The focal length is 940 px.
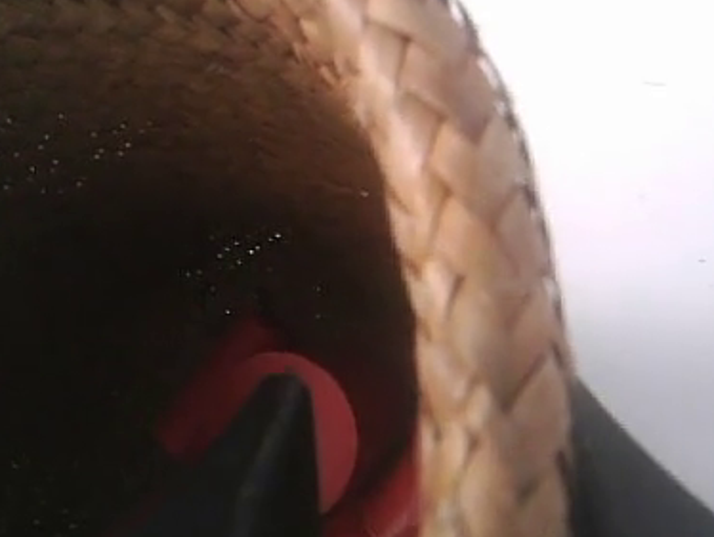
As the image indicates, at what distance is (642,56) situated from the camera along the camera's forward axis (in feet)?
1.223

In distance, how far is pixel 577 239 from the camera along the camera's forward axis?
1.167 ft

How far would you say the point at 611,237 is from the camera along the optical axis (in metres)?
0.351

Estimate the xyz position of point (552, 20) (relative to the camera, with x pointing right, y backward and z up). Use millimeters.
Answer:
(83, -392, 106)

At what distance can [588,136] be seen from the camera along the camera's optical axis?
1.209ft

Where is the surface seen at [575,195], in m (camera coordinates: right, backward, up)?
(0.085, -0.362, 0.028)

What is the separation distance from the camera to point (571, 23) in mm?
388

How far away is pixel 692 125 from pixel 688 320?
3.08 inches

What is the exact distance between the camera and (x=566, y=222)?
35.9 cm

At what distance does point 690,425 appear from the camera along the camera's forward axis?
0.320 m

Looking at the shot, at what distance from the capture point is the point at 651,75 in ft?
1.210

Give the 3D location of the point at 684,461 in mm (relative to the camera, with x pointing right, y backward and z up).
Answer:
(110, -317, -65)

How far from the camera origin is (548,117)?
1.237 ft
